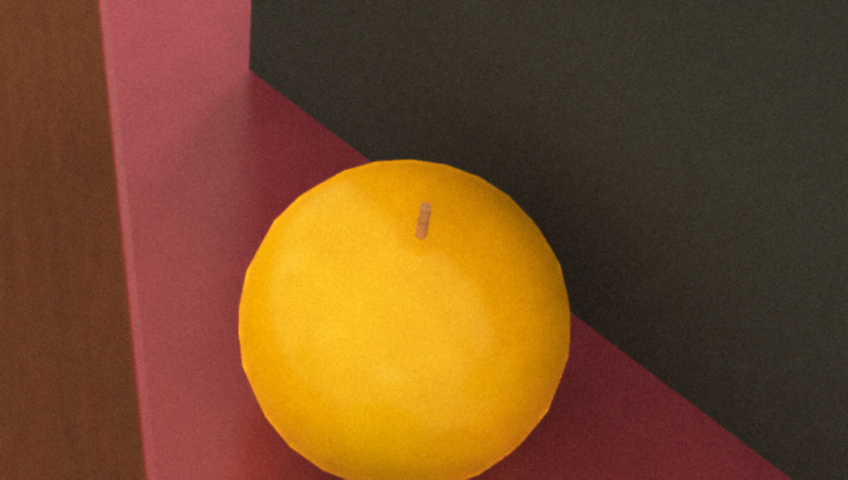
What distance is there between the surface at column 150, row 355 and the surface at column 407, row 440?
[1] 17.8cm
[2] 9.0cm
[2] 9.0cm
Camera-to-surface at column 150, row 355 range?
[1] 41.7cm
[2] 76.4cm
[1] 41.7cm
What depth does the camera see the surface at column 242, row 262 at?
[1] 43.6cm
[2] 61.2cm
[1] 43.6cm
